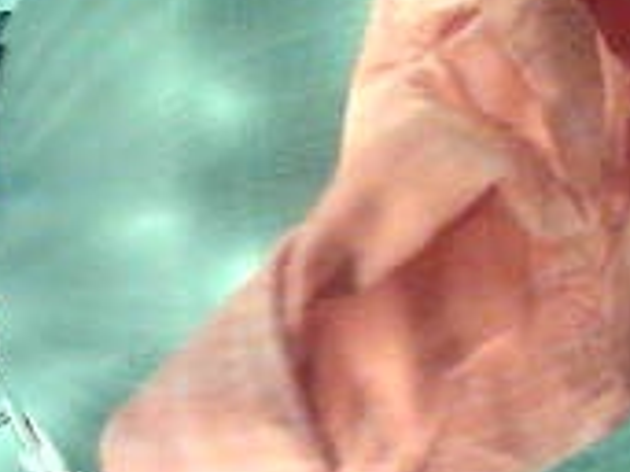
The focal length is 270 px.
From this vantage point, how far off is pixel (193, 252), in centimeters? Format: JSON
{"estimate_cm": 13.4}
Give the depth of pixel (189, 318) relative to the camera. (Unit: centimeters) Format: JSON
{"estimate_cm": 13.9}
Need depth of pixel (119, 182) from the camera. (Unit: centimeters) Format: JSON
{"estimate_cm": 15.1}
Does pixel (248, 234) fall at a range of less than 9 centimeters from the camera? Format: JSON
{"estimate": false}
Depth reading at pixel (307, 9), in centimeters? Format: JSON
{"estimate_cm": 10.7}
